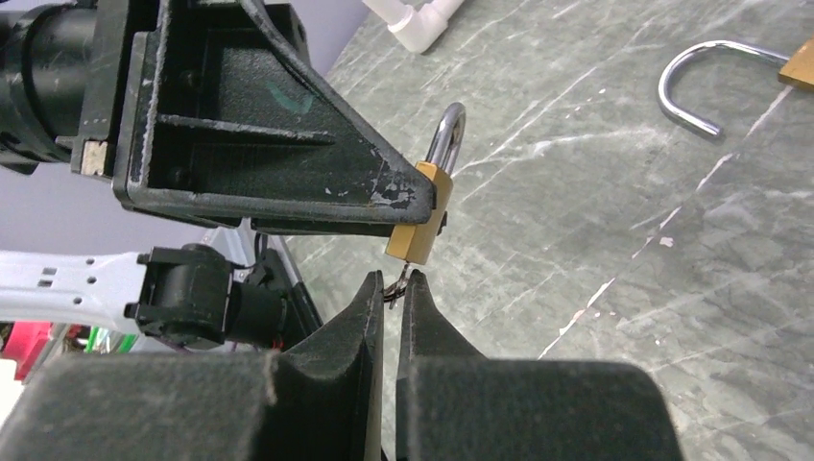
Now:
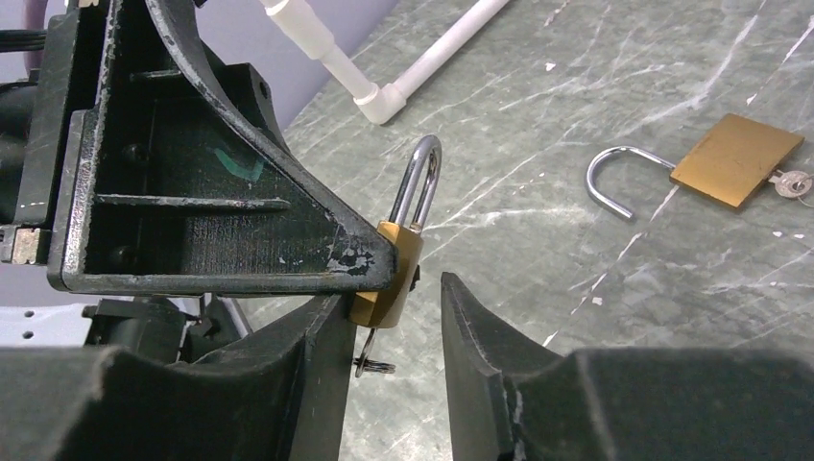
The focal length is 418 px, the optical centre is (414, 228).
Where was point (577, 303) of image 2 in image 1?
[640, 244]
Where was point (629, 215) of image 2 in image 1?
[715, 132]
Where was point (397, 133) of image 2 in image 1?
[439, 60]
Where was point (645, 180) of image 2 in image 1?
[742, 83]
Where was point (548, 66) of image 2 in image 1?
out of view
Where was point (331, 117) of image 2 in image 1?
[372, 52]
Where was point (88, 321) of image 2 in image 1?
[143, 267]
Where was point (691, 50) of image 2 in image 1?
out of view
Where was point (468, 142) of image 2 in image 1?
[516, 62]
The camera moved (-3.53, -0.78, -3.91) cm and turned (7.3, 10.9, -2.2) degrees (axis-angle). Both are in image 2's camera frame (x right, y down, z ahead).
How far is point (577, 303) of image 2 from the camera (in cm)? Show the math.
In image 1: (640, 244)
Lens distortion: small
Corrected for the turn = (640, 244) rotated by (-7.3, -10.9, 2.2) degrees = (546, 301)
Disparity in x = 546 - 577 = -31 px
Pixels from centre = 546 - 414 = 132 px
Depth = (focal length · move right - pixels from centre · move ahead) / disparity = (418 · (-3.53) - 132 · (-3.91)) / (-31) = (-1475.54 - (-516.12)) / (-31) = -959.42 / (-31) = 30.9 cm
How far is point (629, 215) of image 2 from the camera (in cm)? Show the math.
In image 1: (715, 132)
Lens distortion: small
Corrected for the turn = (715, 132) rotated by (-7.3, -10.9, 2.2) degrees = (606, 203)
Disparity in x = 606 - 629 = -23 px
Pixels from centre = 606 - 414 = 192 px
Depth = (focal length · move right - pixels from centre · move ahead) / disparity = (418 · (-3.53) - 192 · (-3.91)) / (-23) = (-1475.54 - (-750.72)) / (-23) = -724.82 / (-23) = 31.5 cm
